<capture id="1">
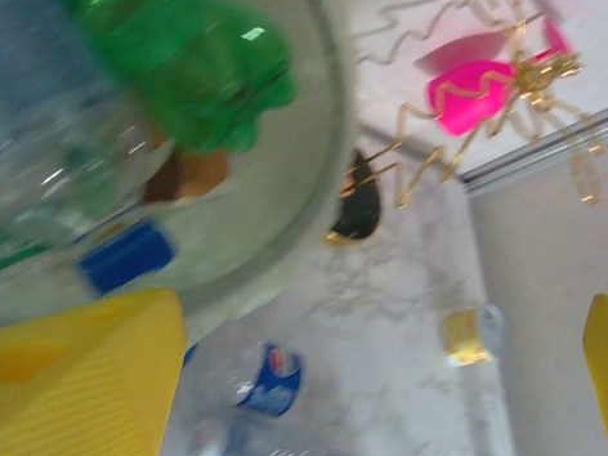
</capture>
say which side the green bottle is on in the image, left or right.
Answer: left
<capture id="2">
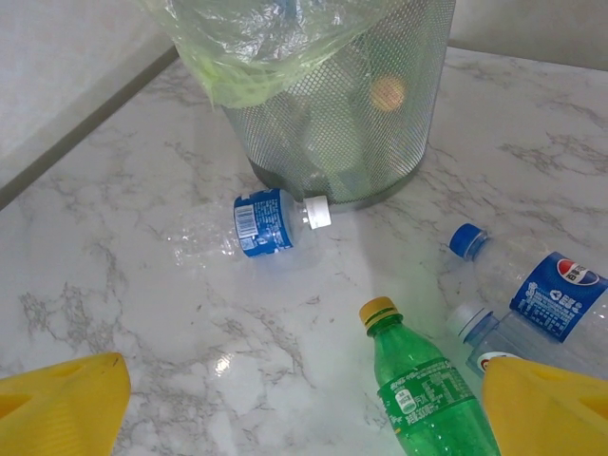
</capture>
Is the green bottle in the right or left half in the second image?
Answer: right
